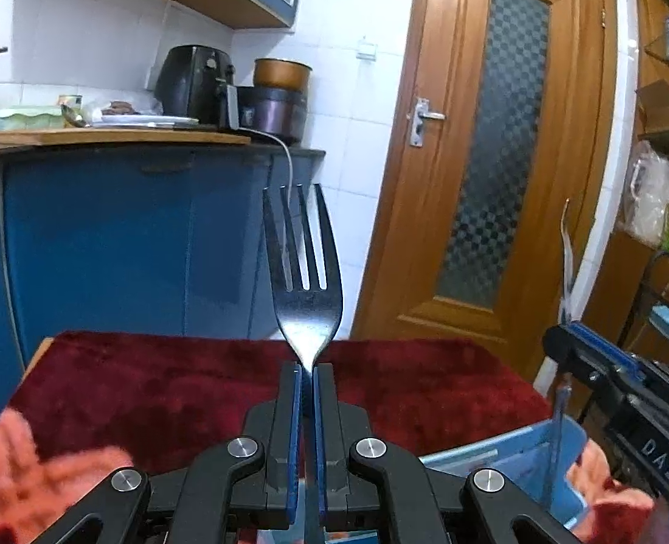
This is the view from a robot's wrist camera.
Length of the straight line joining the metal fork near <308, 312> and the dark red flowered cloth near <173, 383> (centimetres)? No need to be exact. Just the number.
24
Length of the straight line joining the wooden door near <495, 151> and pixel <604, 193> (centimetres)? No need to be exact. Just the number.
49
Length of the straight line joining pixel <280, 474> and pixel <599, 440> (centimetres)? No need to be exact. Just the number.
68
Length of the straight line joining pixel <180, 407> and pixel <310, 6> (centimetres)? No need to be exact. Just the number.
162
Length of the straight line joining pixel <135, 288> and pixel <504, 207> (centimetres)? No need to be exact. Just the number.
124
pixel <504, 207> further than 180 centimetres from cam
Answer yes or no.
no
